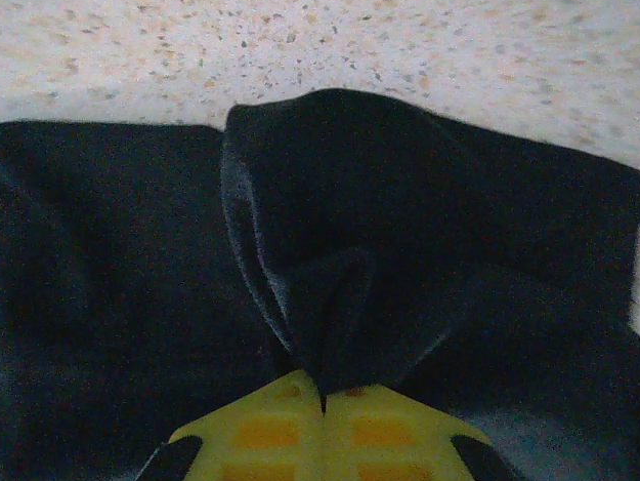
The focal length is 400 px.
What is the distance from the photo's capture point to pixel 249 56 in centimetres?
14.9

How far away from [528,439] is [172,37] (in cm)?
18.7

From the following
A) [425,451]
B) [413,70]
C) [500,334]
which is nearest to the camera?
[425,451]

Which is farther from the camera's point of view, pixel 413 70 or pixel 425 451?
pixel 413 70

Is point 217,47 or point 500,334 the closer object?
point 500,334

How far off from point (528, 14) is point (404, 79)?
0.154 ft

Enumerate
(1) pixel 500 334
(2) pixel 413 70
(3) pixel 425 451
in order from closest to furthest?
(3) pixel 425 451
(1) pixel 500 334
(2) pixel 413 70

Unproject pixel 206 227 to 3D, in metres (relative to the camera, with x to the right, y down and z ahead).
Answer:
(-0.043, -0.005, 0.151)

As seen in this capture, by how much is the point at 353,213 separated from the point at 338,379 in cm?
6.3

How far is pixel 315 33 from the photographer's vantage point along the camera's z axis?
146 mm

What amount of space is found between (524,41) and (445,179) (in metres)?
0.06

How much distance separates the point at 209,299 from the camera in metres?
0.15

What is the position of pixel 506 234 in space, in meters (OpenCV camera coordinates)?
(0.063, -0.002, 0.136)

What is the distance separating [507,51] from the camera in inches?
5.50

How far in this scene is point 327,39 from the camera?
0.15m

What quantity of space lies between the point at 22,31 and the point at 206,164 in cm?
9.2

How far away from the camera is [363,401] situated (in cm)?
7.4

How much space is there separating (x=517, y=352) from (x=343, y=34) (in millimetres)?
123

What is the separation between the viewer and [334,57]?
0.479 feet

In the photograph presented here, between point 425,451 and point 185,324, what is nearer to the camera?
point 425,451

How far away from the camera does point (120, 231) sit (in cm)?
15.3

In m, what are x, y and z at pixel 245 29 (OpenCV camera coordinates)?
(-0.028, -0.078, 0.149)

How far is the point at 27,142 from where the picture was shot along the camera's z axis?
0.505 feet
